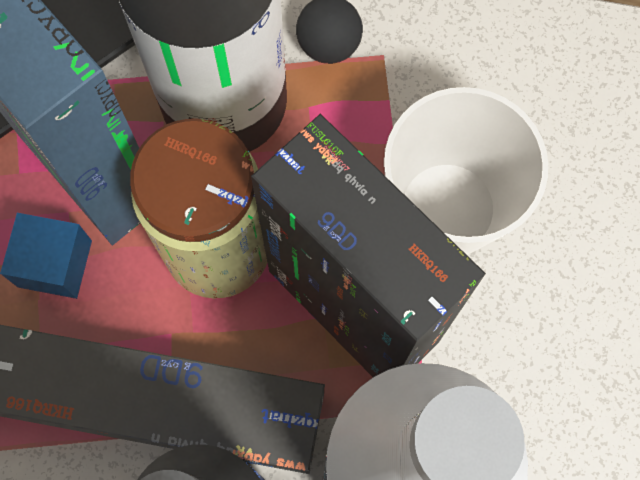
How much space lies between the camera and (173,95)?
54.8 centimetres

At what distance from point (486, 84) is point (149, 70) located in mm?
214

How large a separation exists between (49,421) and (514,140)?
0.935ft

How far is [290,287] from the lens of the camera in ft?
1.930

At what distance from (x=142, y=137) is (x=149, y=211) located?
161mm

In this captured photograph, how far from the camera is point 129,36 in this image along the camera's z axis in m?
0.639

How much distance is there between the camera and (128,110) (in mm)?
636

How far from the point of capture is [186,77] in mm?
517

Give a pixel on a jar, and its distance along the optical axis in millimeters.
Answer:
[200, 206], 481 millimeters

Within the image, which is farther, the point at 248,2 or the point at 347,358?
the point at 347,358

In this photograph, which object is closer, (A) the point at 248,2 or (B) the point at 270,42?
(A) the point at 248,2

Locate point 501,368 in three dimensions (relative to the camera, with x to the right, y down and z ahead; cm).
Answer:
(10.2, 7.2, 59.9)

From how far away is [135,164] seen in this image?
48.6cm

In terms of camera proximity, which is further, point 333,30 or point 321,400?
point 333,30

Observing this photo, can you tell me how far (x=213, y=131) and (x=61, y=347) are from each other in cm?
15.4

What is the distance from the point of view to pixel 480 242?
53.3 cm

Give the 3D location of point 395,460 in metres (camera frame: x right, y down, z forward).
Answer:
(0.025, 0.073, 0.350)

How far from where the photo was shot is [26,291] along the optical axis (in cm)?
60.7
